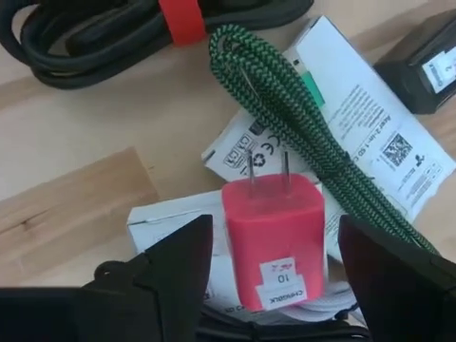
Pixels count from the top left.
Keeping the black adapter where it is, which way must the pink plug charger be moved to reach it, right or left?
Right
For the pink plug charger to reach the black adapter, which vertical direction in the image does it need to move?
Up
